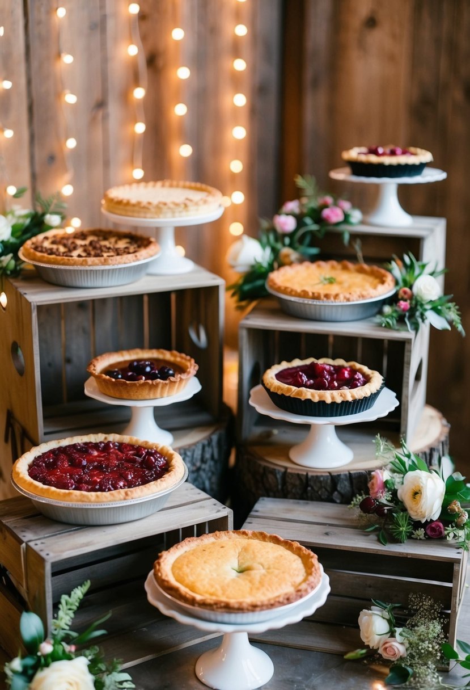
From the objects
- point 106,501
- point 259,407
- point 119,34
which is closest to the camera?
point 106,501

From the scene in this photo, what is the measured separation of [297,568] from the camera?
198 cm

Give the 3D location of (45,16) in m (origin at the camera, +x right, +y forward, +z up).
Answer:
(-0.59, 2.80, 1.02)

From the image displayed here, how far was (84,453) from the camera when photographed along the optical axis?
2.23 metres

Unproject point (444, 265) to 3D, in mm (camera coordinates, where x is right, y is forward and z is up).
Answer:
(807, 3461, 307)

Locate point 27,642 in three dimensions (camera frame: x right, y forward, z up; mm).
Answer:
(-433, 1870, -619)

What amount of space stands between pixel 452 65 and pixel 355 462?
5.33 ft

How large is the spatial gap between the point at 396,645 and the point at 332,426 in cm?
65

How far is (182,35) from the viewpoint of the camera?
3.23 meters

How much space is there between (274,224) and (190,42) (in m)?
0.83

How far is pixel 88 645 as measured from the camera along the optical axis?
2.16m

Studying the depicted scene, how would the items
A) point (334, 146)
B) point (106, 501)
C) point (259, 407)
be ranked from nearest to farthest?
point (106, 501), point (259, 407), point (334, 146)

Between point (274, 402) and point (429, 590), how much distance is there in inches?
24.8

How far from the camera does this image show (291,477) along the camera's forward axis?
8.30 feet

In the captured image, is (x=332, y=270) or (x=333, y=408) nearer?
(x=333, y=408)

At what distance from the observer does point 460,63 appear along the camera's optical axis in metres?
3.30

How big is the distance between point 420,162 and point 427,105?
717mm

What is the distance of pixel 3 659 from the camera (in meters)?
2.18

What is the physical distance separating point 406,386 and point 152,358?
0.74 meters

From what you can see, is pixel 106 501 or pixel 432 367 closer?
pixel 106 501

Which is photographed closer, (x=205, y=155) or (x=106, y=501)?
(x=106, y=501)

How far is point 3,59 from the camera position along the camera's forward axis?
108 inches

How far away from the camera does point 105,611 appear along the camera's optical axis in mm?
2324
